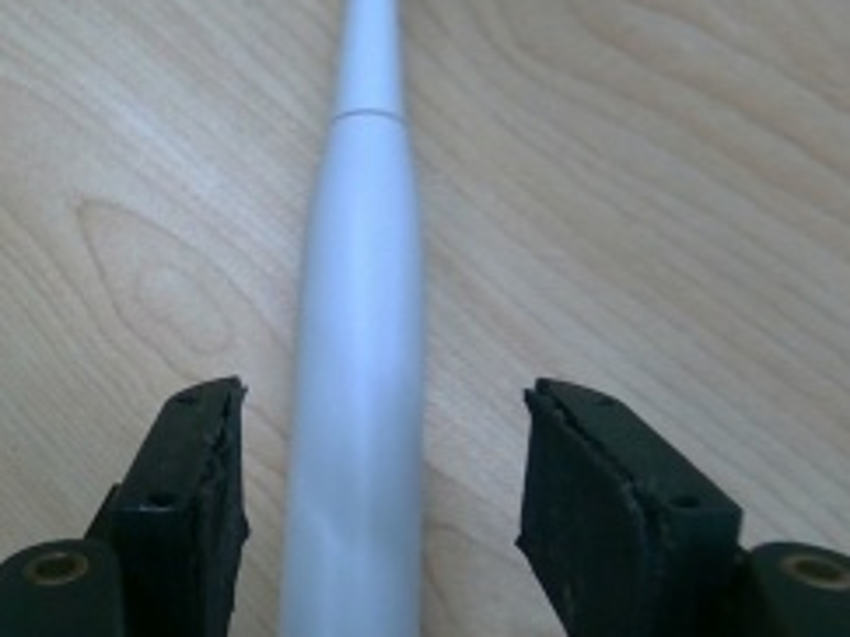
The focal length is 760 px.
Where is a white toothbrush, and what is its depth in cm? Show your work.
Location: (351, 495)
Endpoints: (299, 386), (421, 392)
Size in pixels = √((421 − 299)² + (392 − 386)²) = 122 px
True size ≈ 2.3 cm
Depth = focal length × true size ÷ size in pixels = 760 × 2.3 ÷ 122 = 14.3 cm
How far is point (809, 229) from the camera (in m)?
0.16
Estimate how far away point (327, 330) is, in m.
0.14
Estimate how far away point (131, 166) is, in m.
0.17
